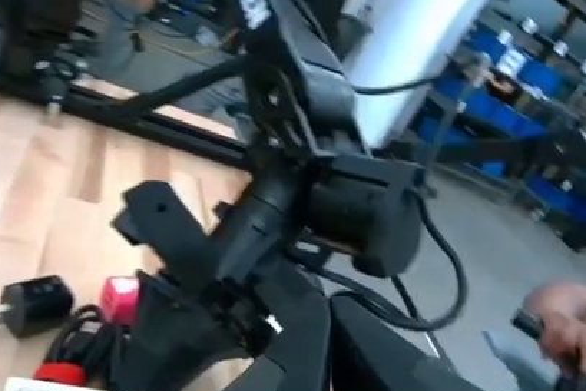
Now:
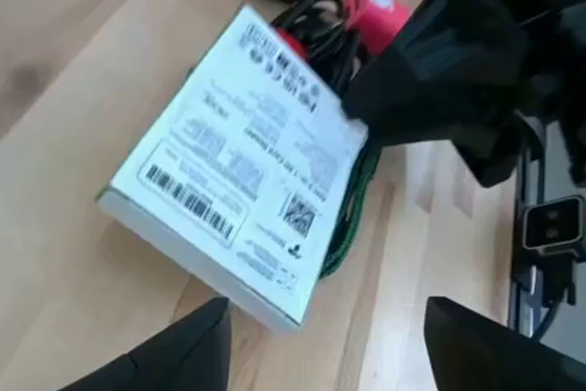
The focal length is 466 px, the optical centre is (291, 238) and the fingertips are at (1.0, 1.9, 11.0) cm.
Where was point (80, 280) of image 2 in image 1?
out of view
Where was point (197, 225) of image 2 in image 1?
out of view
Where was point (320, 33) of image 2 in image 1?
[85, 343]
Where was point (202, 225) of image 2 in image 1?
out of view
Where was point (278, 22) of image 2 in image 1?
[51, 353]
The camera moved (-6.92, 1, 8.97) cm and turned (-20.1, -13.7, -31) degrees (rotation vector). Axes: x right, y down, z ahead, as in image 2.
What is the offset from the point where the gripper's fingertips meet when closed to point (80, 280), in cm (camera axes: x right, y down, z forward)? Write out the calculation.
In image 1: out of view, so can't triangulate
Depth: about 17.5 cm
Right of the camera = (x - centre x) * depth / focal length = (80 - 291) * 17.5 / 466 = -7.9 cm
Down from the camera = (y - centre y) * depth / focal length = (280 - 238) * 17.5 / 466 = 1.6 cm
From the fingertips = (right, down, depth) - fingertips = (-7.9, 1.6, 17.5) - (1.0, 1.9, 11.0) = (-8.9, -0.3, 6.5) cm
Is that point where the fingertips would close? no
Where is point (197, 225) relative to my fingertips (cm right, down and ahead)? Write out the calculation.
In image 1: out of view, so can't triangulate
Depth: about 16.4 cm
Right of the camera = (x - centre x) * depth / focal length = (197 - 291) * 16.4 / 466 = -3.3 cm
Down from the camera = (y - centre y) * depth / focal length = (225 - 238) * 16.4 / 466 = -0.5 cm
From the fingertips = (right, down, depth) - fingertips = (-3.3, -0.5, 16.4) - (1.0, 1.9, 11.0) = (-4.3, -2.4, 5.4) cm
Is that point where the fingertips would close? no
